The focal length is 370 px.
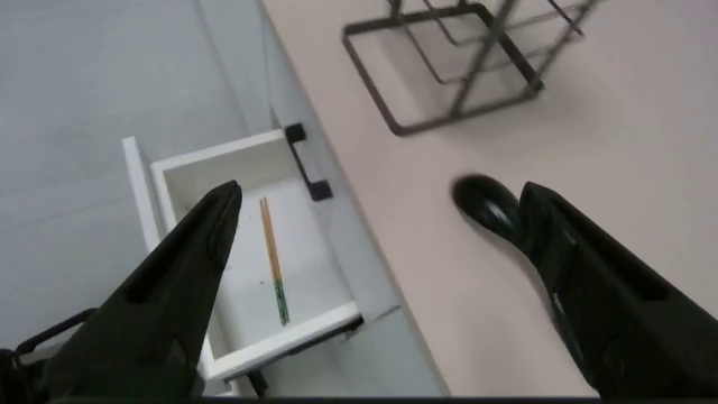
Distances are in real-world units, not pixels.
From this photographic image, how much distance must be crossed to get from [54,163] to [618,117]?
1.367 meters

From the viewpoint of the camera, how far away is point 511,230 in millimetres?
250

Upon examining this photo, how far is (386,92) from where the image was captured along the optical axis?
0.308 meters

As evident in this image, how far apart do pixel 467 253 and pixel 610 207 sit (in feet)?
0.467

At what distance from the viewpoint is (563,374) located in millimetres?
234

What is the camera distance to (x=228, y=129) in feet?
3.801

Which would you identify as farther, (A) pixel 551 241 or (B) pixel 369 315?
(B) pixel 369 315

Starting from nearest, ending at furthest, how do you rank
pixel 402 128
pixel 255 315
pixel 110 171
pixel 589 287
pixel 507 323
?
pixel 589 287 → pixel 507 323 → pixel 402 128 → pixel 255 315 → pixel 110 171

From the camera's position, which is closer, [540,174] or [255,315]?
[540,174]

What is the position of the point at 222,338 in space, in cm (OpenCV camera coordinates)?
(-20.7, 21.2, 56.6)

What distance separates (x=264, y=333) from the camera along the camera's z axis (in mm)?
607

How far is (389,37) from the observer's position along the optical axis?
33.8 centimetres

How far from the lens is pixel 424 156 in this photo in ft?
0.956

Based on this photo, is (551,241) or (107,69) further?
(107,69)

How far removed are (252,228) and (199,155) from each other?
0.555ft

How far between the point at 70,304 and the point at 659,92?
125.6 centimetres

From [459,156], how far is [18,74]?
153.9 cm

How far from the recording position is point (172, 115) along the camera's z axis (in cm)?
116.6

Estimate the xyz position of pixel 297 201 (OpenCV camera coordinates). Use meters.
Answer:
(-0.112, -0.003, 0.710)

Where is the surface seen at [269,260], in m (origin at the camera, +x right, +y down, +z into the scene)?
(-0.154, 0.105, 0.657)

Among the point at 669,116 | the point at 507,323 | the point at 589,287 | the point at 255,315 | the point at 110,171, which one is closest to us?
the point at 589,287

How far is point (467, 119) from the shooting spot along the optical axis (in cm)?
31.6

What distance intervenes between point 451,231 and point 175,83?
1.236 metres
